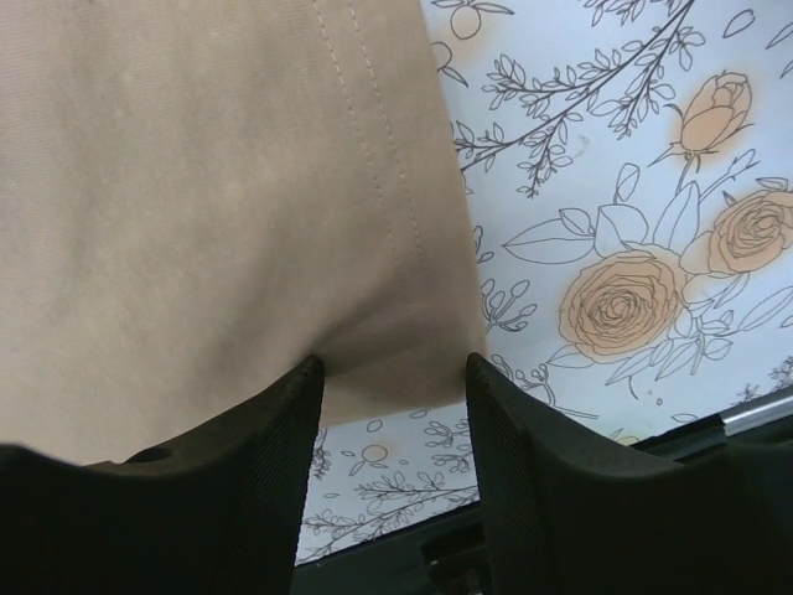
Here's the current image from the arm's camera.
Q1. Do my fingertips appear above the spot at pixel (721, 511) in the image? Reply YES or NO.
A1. YES

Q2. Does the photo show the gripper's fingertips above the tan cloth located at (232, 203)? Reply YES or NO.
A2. NO

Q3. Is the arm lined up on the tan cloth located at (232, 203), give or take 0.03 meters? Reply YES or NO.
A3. NO

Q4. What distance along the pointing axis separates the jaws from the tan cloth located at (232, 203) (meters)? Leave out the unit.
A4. 0.017

